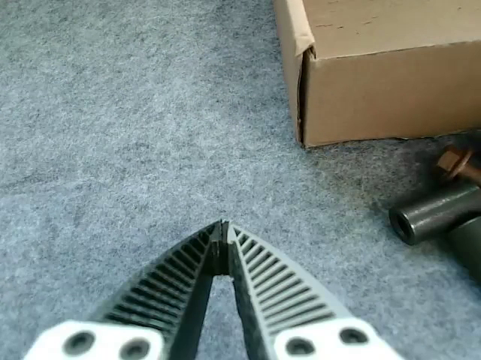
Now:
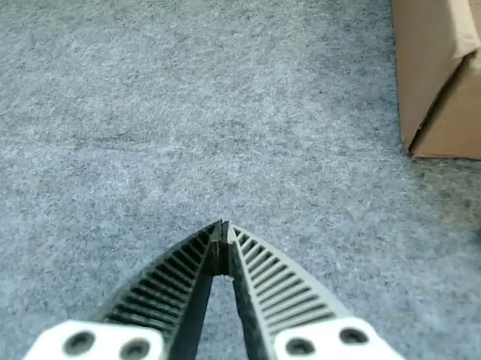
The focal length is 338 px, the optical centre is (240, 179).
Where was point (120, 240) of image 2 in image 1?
[37, 285]
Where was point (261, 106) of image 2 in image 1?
[163, 124]
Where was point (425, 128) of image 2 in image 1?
[304, 120]
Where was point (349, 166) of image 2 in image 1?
[251, 167]
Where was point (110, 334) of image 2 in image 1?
on the gripper
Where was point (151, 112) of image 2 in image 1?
[56, 148]
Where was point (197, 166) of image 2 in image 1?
[106, 194]
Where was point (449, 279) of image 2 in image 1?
[351, 256]
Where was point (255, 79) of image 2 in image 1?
[155, 98]
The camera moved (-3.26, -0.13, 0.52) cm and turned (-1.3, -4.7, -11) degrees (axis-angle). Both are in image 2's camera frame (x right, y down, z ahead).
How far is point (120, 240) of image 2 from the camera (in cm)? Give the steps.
Same point in image 1: (37, 285)
Lens distortion: small
With the camera's turn undone = (37, 285) rotated by (1.3, 4.7, 11) degrees = (59, 236)
Shift in x = 59 − 120 = -61 px
Pixels from centre = 59 − 240 = -181 px
Depth = (focal length × move right − pixels from centre × move ahead) ÷ shift = (338 × (-3.26) − (-181) × 0.52) ÷ (-61) = (-1101.88 − (-94.12)) ÷ (-61) = -1007.76 ÷ (-61) = 16.5 cm
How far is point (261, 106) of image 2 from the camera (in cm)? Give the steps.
Same point in image 1: (163, 124)
Lens distortion: small
With the camera's turn undone = (163, 124) rotated by (1.3, 4.7, 11) degrees = (204, 106)
Shift in x = 204 − 261 = -57 px
Pixels from centre = 204 − 240 = -36 px
Depth = (focal length × move right − pixels from centre × move ahead) ÷ shift = (338 × (-3.26) − (-36) × 0.52) ÷ (-57) = (-1101.88 − (-18.72)) ÷ (-57) = -1083.16 ÷ (-57) = 19.0 cm
